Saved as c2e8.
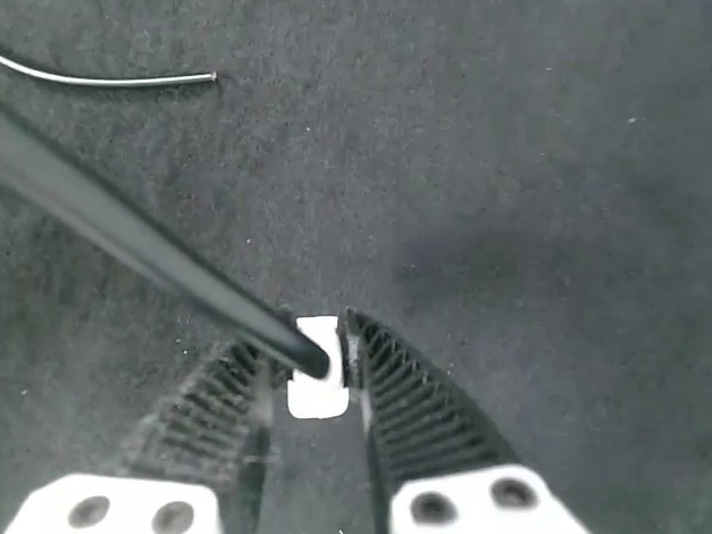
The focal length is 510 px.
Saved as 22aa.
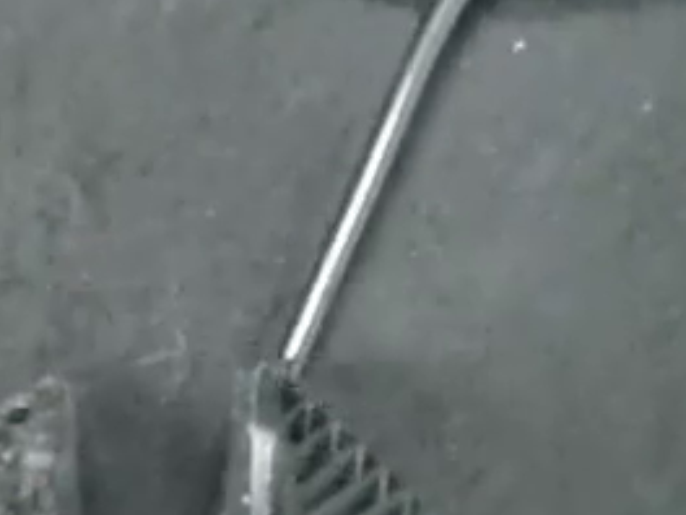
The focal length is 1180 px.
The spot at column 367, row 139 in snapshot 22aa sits 0.131 m from the camera.
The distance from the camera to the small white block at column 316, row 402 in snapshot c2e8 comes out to 0.123 m.
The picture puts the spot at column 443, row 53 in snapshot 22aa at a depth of 0.133 m.
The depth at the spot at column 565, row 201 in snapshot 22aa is 0.138 m.
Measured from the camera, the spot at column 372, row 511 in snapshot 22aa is 0.106 m away.
